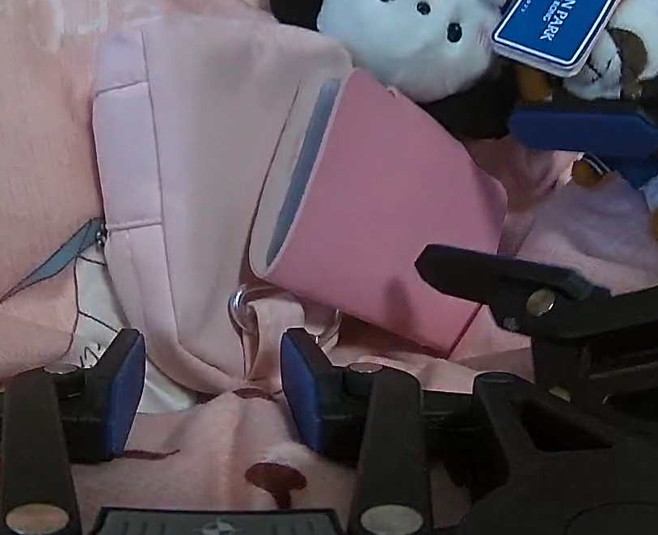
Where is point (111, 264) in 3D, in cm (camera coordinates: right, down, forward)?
(-6.3, 0.0, 16.8)

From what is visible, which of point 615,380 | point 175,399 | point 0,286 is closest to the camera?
point 615,380

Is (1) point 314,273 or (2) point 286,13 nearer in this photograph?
(1) point 314,273

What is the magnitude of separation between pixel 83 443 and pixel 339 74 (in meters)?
0.151

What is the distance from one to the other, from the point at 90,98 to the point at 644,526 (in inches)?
6.82

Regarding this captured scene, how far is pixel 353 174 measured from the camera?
187 millimetres

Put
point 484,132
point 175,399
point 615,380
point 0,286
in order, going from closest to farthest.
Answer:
point 615,380 → point 0,286 → point 175,399 → point 484,132

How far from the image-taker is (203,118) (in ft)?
0.552

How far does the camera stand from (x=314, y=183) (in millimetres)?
178

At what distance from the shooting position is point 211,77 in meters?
0.169

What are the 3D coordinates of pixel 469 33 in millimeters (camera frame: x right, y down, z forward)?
(55, -84, 208)

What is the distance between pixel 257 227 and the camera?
0.597 feet

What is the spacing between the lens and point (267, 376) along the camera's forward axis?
0.183m

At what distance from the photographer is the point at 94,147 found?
16.7 cm

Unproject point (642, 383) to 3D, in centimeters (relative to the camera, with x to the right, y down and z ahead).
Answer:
(6.8, 2.6, 11.5)

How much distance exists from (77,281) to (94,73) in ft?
0.211

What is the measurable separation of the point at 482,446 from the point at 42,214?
0.433ft

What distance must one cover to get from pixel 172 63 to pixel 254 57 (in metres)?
0.029

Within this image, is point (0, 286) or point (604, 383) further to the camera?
point (0, 286)

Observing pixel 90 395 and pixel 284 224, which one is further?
pixel 284 224

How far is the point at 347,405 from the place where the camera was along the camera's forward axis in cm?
10.7

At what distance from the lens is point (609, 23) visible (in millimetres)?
196
